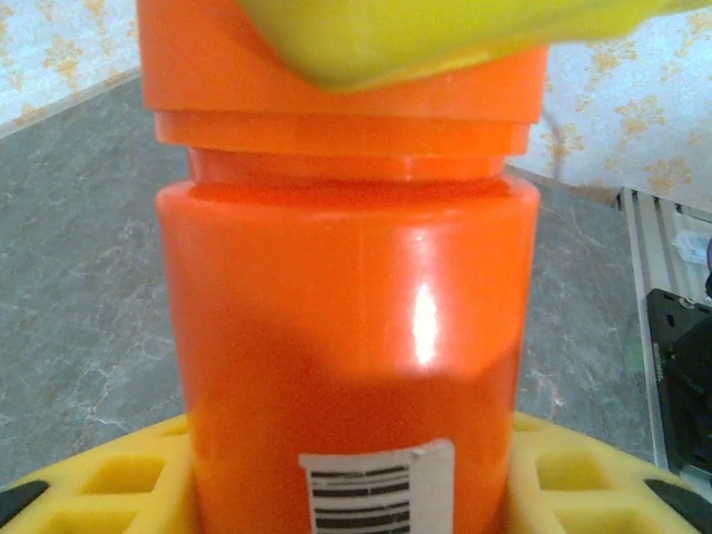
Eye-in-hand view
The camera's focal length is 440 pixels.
dist the barcode label seen at 378,490 to pixel 275,183? Measure in centimetres. Reply in plain English. -> Roughly 3.8 cm in a straight line.
Which sits closer to the camera, pixel 676,387 or the barcode label seen at 378,490, in this frame? Reply in plain English. -> Pretty sure it's the barcode label seen at 378,490.
From the camera's point of view, is pixel 275,183 more than 3 cm away? Answer yes or no. -> yes
Where along the depth axis is pixel 412,235, counting from the camera? Measure in centimetres. Reply in plain English. -> It's 4.6 cm away.
Find the depth of pixel 613,475. Measure in centimetres. Reply in plain English. -> About 6.1 cm from the camera.
How far is pixel 650,319 away from pixel 412,235? Measure in centimetres. Reply in plain English. -> approx 48.8 cm
